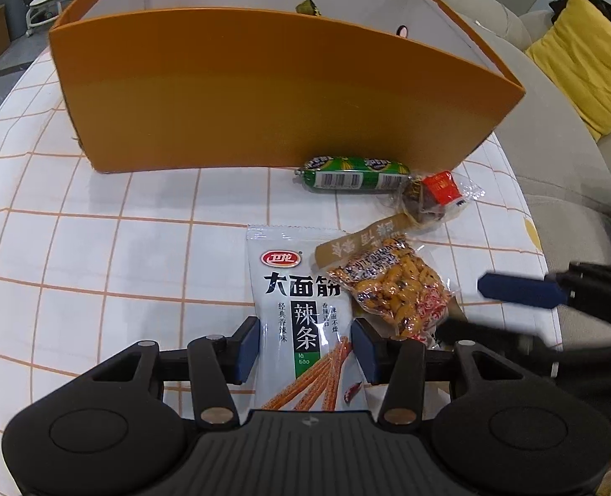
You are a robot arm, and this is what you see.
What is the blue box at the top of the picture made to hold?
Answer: The box at the top is orange, not blue, and what it is made to hold isn't clear.
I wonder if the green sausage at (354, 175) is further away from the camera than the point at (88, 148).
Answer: Yep
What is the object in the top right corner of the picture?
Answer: A yellow cushion
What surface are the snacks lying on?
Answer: A white table surface with an orange-brown grid
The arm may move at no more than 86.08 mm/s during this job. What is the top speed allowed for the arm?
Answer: The arm's top allowed speed is 86.08 mm/s.
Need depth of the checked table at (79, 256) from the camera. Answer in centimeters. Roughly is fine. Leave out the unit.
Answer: 16
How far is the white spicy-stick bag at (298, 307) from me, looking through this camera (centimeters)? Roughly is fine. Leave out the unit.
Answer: 16
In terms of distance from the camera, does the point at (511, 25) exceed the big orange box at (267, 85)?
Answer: Yep
